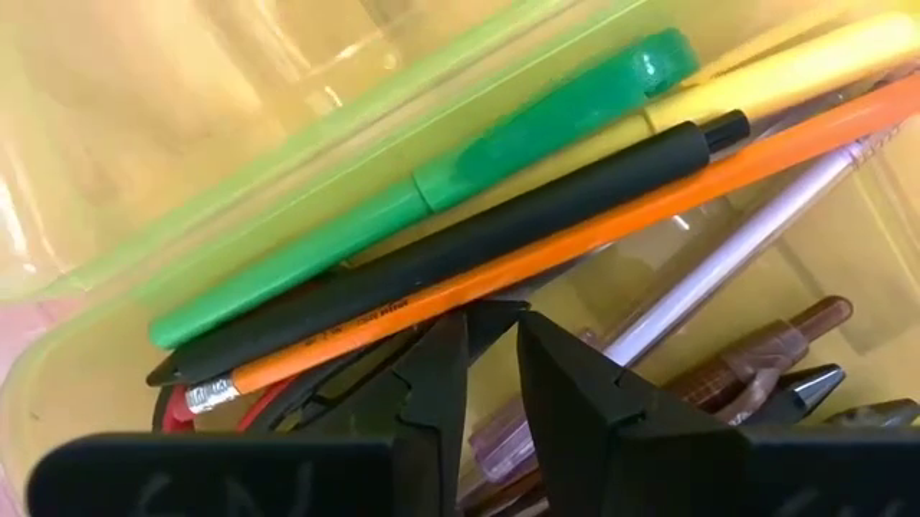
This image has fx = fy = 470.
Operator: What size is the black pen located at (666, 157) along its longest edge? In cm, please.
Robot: 14.9 centimetres.
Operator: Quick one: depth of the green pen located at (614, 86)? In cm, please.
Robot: 9.4 centimetres.
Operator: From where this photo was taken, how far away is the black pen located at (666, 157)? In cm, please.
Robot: 9.1 centimetres.
